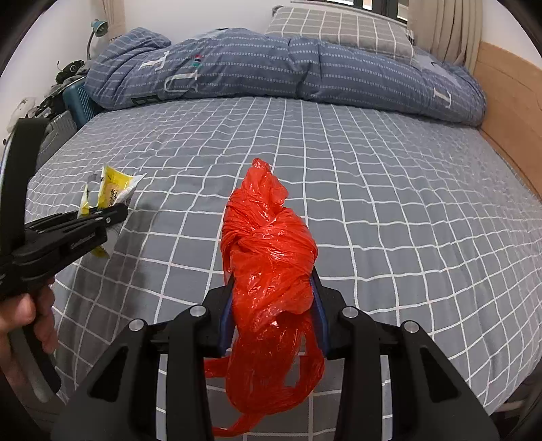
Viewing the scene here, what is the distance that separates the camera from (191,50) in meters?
0.50

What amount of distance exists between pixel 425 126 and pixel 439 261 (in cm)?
64.4

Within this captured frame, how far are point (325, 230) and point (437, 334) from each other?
182 mm

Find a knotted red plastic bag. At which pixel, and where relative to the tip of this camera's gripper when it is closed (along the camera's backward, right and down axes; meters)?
[271,265], offset (0.033, -0.003, -0.016)

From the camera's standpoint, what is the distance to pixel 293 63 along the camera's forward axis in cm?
49.7

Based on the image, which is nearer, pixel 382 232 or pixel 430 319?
pixel 430 319

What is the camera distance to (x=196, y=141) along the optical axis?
1.288 feet

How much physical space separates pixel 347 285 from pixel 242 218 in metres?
0.13

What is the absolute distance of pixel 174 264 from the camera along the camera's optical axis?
0.20 m

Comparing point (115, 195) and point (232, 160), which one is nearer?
point (115, 195)

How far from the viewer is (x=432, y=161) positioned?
0.38 m

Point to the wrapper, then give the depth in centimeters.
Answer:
[112, 191], 18.5 centimeters

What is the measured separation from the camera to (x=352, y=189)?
28.9 centimetres

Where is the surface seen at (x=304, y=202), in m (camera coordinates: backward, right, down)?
(-0.266, 0.037, -0.025)

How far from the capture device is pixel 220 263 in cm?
20.8

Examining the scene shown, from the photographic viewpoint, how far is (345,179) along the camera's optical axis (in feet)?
1.00

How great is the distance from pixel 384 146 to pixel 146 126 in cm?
64.7

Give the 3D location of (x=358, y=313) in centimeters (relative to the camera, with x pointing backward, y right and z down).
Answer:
(-7.1, 3.2, 3.6)

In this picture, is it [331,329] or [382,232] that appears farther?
[382,232]
